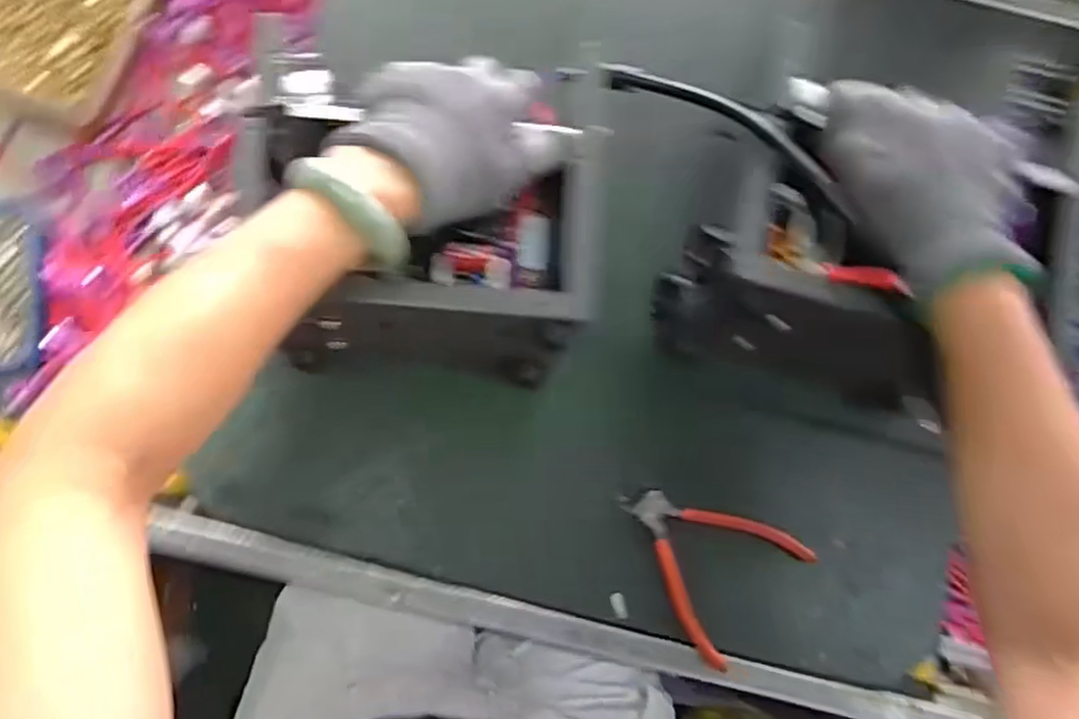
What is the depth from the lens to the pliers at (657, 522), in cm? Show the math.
Edge pixels: (620, 498), (816, 560)
Physical size across the view ≈ 15.3 cm
Size in pixels = √((816 - 620)² + (560 - 498)²) = 206 px
Focal length ≈ 720 px
Depth = focal length × physical size / size in pixels = 720 × 15.3 / 206 = 53.5 cm
